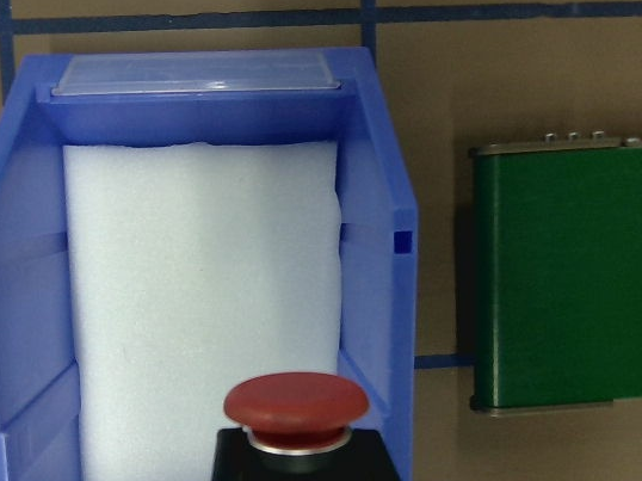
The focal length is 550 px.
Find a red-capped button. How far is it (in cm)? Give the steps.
Position in the image: (296, 411)
Endpoints: (224, 408), (364, 413)
Span in pixels = sqrt((364 - 224)^2 + (413 - 408)^2) = 140 px
True span: about 3.5 cm
Distance from the camera = focal length * true span / span in pixels = 550 * 3.5 / 140 = 13.8 cm
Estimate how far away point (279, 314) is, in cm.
35.7
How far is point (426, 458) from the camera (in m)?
0.41
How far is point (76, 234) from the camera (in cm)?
34.5
